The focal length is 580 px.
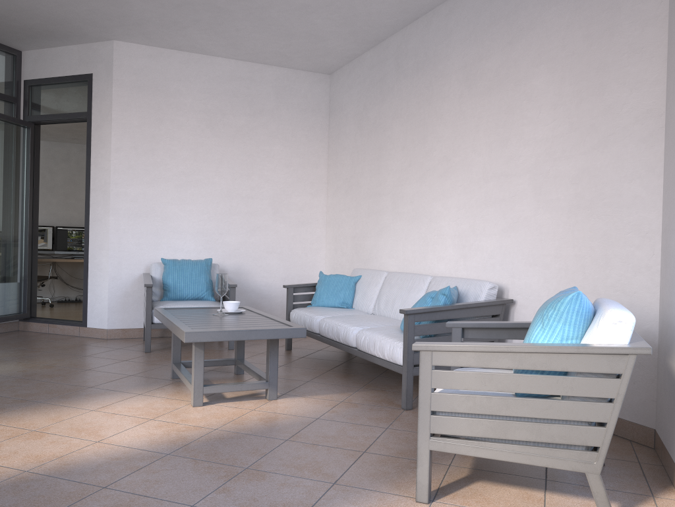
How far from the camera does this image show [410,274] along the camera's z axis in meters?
4.61

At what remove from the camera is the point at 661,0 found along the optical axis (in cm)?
290

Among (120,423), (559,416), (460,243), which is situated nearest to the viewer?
(559,416)

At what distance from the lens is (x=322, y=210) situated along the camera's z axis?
21.7 feet

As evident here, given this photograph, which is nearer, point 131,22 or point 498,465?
point 498,465

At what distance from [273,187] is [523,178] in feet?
10.6

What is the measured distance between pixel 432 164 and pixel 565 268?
161 cm

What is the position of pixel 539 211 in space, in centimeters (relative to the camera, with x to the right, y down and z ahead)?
(125, -26, 362)

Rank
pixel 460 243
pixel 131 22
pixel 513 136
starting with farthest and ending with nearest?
pixel 131 22, pixel 460 243, pixel 513 136

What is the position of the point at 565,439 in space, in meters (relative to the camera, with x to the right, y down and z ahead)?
(0.79, 0.64, 2.02)

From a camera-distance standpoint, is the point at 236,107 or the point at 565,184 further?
the point at 236,107

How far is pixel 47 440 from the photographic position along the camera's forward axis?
9.11 feet

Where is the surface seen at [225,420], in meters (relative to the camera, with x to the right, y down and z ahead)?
(-0.61, 0.90, 3.17)

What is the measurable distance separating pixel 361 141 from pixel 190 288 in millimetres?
2207

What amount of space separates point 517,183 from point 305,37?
270cm

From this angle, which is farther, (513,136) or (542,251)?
(513,136)

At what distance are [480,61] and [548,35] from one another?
2.16 feet

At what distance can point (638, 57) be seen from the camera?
301 cm

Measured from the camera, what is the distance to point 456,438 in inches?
87.1

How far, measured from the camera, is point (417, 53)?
4941mm

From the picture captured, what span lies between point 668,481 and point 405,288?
7.76ft

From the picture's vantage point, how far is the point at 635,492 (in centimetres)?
235

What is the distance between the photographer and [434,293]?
3712 mm
